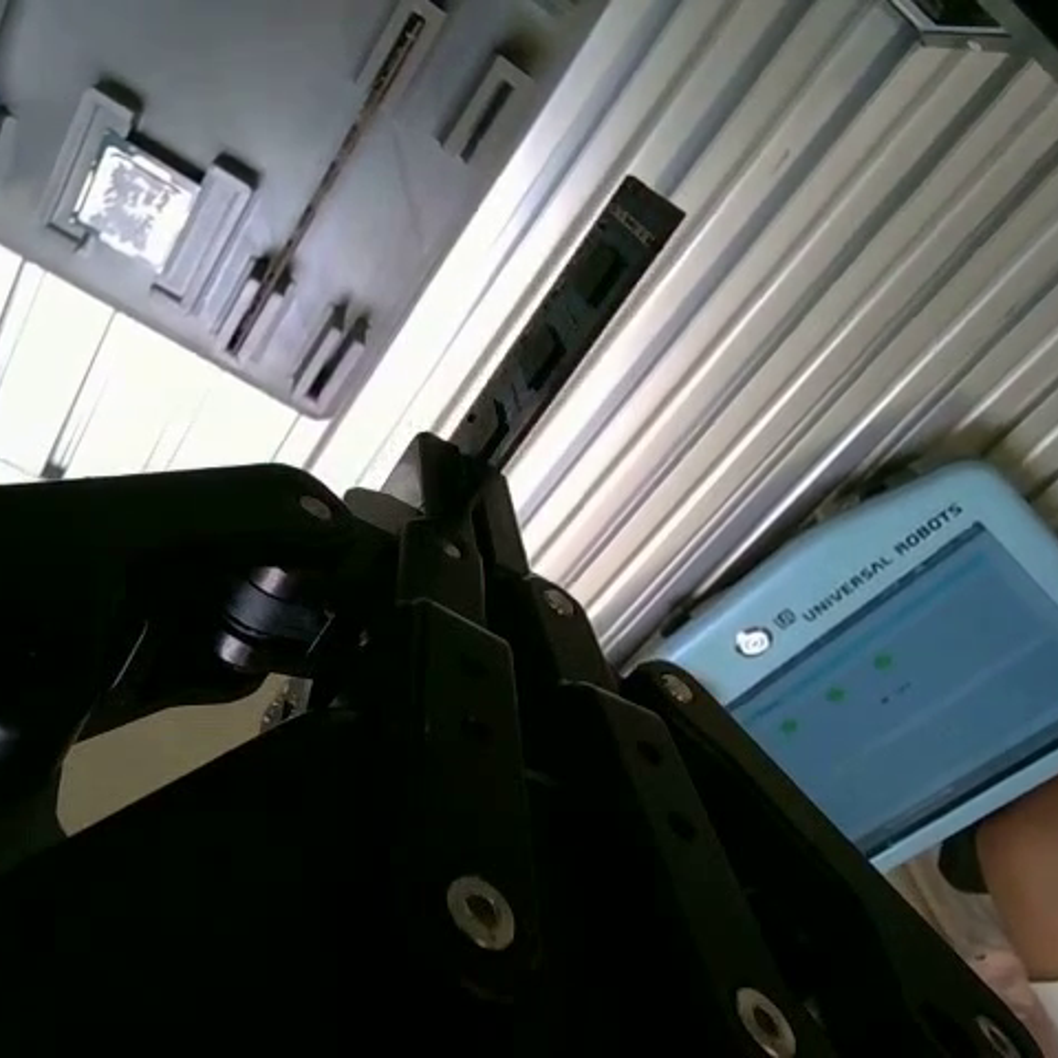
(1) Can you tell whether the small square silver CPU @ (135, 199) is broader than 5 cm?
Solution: Nope.
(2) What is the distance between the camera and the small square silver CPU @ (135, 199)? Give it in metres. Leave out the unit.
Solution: 0.319
